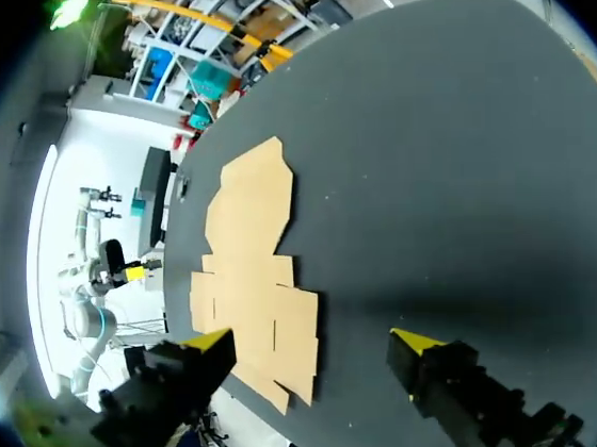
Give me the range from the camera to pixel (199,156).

Roughly 624 mm from the viewpoint.

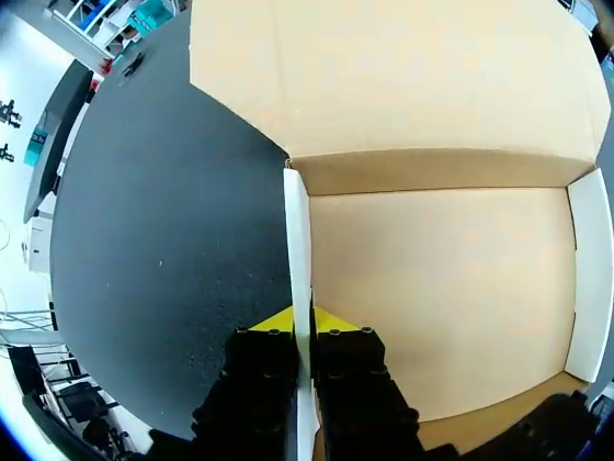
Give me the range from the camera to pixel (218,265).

Roughly 133 mm from the viewpoint.

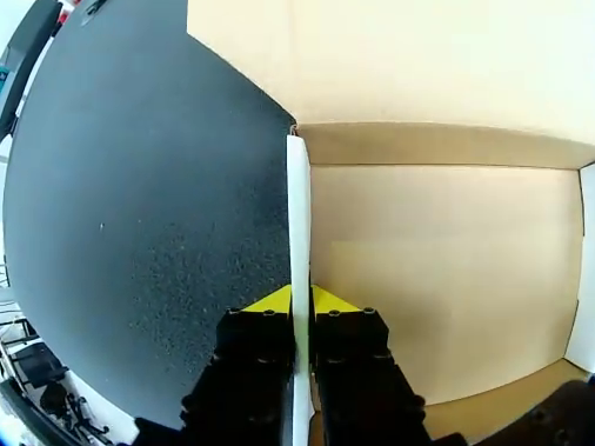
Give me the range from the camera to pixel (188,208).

Roughly 124 mm from the viewpoint.

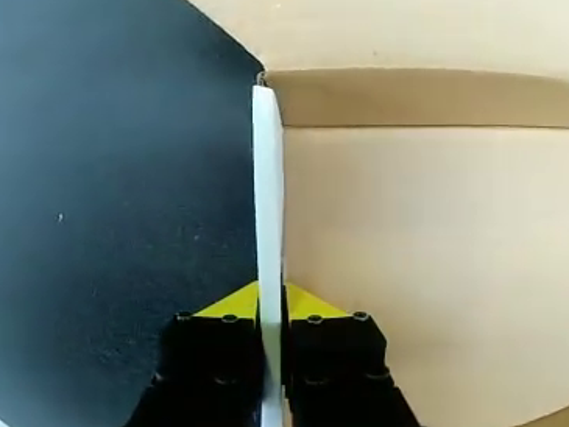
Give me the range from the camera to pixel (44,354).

Roughly 140 mm from the viewpoint.

